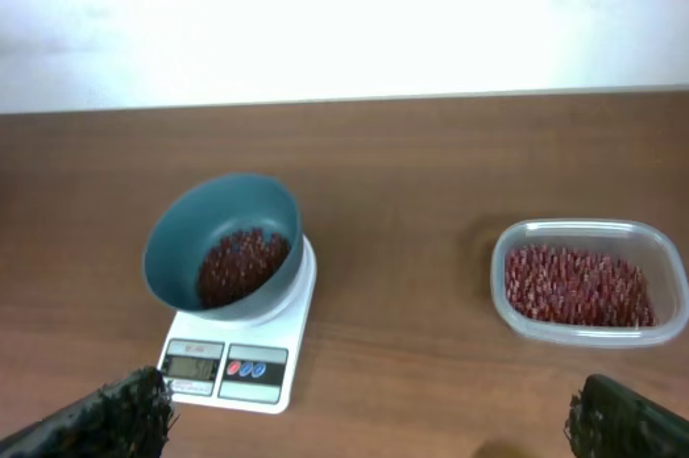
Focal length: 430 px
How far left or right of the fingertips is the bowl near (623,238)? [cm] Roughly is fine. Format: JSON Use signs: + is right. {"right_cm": 23}
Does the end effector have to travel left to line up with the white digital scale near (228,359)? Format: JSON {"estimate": true}
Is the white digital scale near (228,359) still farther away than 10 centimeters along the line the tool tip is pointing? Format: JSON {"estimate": true}
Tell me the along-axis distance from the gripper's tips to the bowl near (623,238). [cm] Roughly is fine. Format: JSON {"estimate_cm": 30}
